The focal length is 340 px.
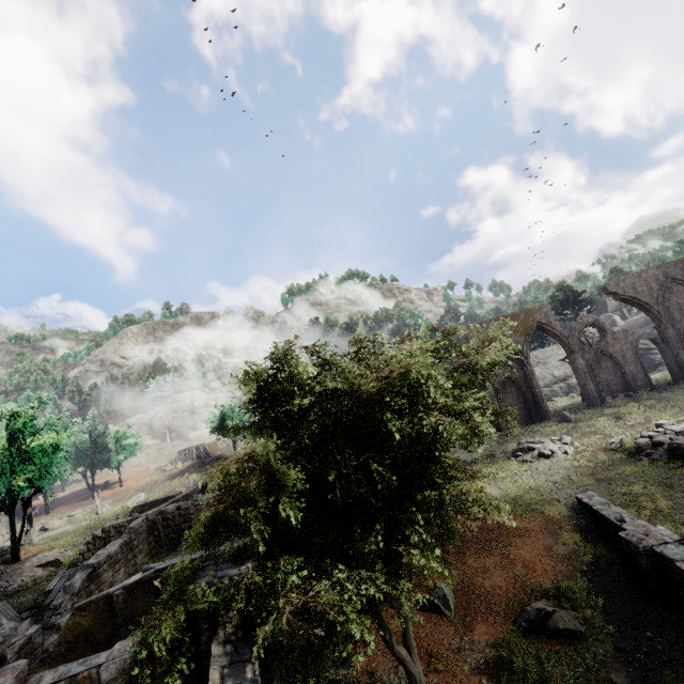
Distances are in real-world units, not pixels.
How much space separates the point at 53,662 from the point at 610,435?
2952 cm

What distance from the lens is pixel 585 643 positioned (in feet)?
31.4

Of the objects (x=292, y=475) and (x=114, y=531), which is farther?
(x=114, y=531)

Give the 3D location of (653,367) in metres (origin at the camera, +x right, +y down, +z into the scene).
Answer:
(36.58, 2.95, 40.16)

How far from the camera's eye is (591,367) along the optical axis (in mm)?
29359

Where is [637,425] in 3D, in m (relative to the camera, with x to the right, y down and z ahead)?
(19.27, 5.47, 22.30)

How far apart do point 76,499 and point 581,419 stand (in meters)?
67.8

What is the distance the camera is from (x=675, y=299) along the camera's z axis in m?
29.4

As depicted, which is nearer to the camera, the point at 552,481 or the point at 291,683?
the point at 291,683

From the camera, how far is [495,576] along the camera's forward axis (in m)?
12.9

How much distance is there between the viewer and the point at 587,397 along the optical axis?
95.0 feet

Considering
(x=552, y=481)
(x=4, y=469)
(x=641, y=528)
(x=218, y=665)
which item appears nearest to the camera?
(x=218, y=665)

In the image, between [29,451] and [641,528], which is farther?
[29,451]

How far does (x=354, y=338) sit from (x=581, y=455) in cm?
1582

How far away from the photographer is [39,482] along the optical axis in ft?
79.5

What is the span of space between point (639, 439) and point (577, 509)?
7273 millimetres

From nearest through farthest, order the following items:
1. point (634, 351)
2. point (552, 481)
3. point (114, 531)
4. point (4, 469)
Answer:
point (552, 481), point (114, 531), point (4, 469), point (634, 351)

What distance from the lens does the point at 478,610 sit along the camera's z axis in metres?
11.6

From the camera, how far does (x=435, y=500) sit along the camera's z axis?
7895 mm

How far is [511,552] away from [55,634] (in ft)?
60.3

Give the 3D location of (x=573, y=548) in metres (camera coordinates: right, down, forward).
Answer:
(8.92, 7.97, 13.19)

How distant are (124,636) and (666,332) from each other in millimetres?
40492

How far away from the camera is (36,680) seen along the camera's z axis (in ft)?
21.0
